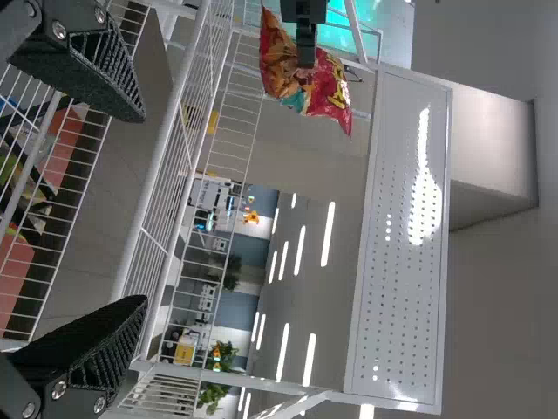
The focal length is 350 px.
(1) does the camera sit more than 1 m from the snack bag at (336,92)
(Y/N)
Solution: N.
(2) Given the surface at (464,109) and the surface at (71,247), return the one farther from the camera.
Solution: The surface at (464,109).
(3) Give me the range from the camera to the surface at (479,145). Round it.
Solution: Approx. 2.0 m.
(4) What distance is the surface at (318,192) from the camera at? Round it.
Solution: Approx. 2.4 m.
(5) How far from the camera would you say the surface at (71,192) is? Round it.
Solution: Approx. 0.6 m.
